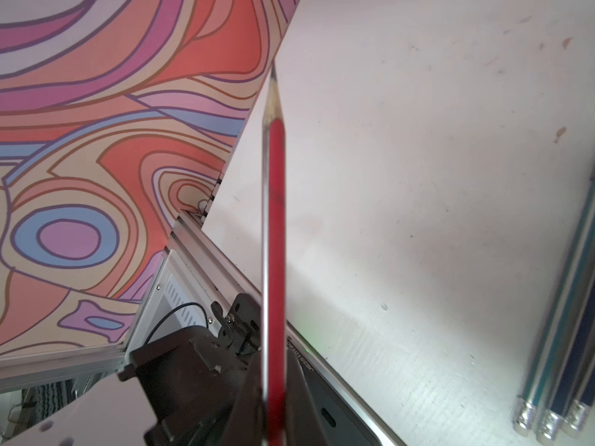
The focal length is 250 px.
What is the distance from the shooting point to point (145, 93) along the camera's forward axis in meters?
0.34

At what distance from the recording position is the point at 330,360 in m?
0.24

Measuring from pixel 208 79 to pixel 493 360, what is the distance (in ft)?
1.50

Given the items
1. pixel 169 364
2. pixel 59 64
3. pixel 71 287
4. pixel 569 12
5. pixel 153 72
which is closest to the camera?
pixel 169 364

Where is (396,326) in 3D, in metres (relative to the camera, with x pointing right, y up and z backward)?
(0.082, -0.082, -0.218)

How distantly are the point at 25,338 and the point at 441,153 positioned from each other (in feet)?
1.97

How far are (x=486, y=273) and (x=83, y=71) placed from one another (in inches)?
18.01

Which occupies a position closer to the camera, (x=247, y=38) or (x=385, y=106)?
(x=385, y=106)

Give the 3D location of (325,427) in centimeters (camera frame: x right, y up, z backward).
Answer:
(2.4, -17.3, -22.9)

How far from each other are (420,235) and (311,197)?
118 millimetres

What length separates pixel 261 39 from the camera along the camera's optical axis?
0.42 metres

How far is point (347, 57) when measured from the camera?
29.8 cm

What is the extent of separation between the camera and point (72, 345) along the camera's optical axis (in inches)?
15.90

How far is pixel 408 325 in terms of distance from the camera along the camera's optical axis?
214mm

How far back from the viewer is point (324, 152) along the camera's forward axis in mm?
291

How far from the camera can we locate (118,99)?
1.037 ft

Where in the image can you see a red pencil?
[276,216]

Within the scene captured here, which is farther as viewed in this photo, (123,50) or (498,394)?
(123,50)
